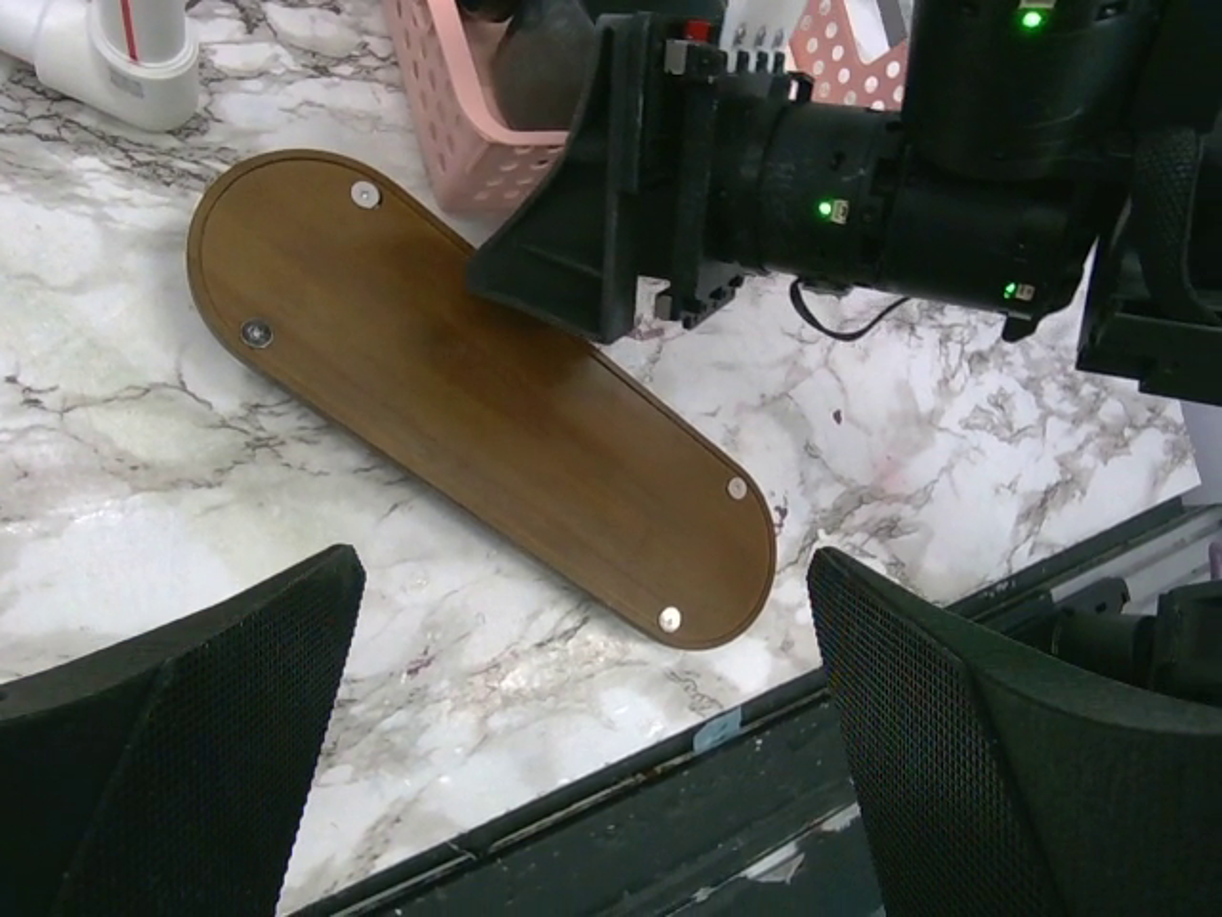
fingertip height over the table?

around 19.9 cm

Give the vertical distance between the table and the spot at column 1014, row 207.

around 21.8 cm

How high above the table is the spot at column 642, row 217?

around 13.1 cm

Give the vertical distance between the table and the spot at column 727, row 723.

around 0.0 cm

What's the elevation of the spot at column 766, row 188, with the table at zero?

around 16.4 cm

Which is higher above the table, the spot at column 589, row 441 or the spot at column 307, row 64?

the spot at column 589, row 441

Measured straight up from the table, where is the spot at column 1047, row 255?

around 22.1 cm

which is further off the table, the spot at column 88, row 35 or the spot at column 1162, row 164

the spot at column 1162, row 164

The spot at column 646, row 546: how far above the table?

around 2.7 cm

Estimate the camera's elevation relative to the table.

around 33.3 cm

